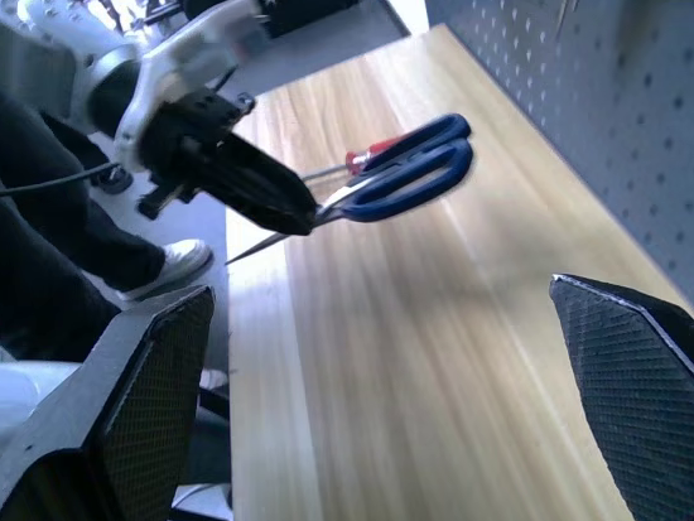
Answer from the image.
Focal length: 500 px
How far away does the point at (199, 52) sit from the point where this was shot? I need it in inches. 9.7 in
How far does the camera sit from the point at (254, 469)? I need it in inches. 11.8 in
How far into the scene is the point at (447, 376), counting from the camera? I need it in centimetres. 30.0 cm
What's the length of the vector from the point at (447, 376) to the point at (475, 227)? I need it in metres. 0.124 m
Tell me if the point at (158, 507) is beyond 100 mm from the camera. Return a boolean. false
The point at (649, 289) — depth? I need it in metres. 0.298 m
